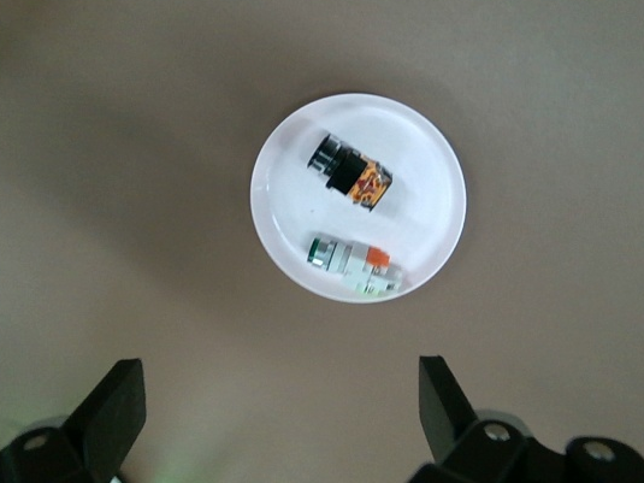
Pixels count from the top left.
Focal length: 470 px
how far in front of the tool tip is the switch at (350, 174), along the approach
Around 224 mm to go.
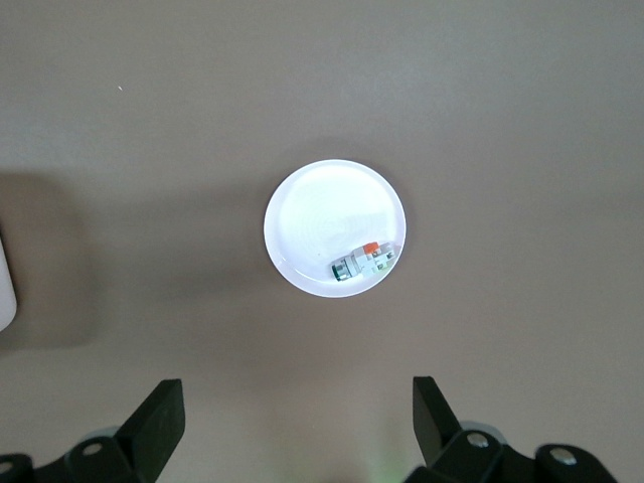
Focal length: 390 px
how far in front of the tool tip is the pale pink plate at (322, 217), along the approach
Around 358 mm to go.
